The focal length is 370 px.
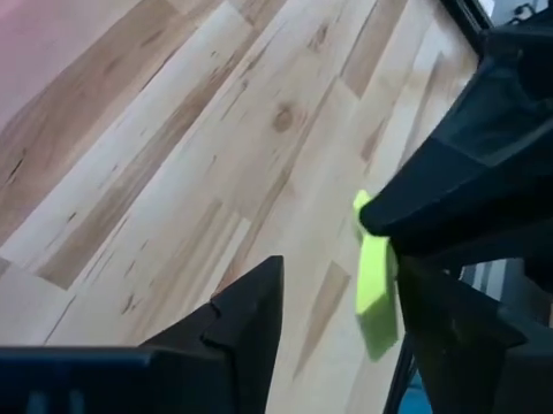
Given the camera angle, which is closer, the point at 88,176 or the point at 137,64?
the point at 88,176

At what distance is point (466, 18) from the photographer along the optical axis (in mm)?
587

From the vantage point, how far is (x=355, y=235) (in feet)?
1.28

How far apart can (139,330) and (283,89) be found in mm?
250

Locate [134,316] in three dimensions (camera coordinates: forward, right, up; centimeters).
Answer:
(26.7, -9.7, -7.6)

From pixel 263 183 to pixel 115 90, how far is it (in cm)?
13.6

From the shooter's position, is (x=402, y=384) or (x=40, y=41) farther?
(x=402, y=384)

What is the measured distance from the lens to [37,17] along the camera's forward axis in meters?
0.27

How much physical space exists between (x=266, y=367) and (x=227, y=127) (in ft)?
0.90

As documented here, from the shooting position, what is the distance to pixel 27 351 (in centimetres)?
3.7

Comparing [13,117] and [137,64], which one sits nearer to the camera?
[13,117]

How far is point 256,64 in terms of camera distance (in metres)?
0.36

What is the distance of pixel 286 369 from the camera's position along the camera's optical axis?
1.056 feet

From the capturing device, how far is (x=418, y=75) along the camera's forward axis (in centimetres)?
50.7

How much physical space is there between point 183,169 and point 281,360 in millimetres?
180

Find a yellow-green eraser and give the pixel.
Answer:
[377, 289]

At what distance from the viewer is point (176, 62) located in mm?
316

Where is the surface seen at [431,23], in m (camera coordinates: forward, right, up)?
(0.550, 0.238, 0.282)
